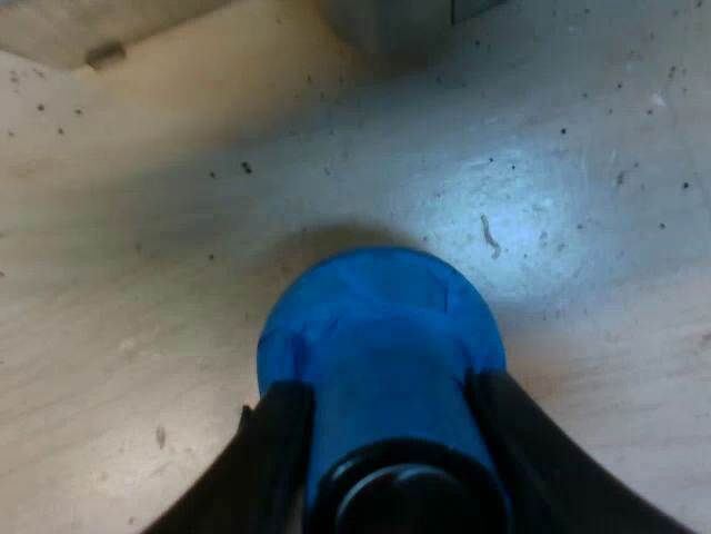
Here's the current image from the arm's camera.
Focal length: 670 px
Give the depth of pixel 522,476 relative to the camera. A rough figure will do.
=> 90 millimeters
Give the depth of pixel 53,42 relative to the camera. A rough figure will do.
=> 129 millimeters
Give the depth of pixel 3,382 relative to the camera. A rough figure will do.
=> 161 millimeters
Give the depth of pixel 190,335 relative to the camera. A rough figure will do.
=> 161 millimeters
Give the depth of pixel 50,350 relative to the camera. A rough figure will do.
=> 160 millimeters
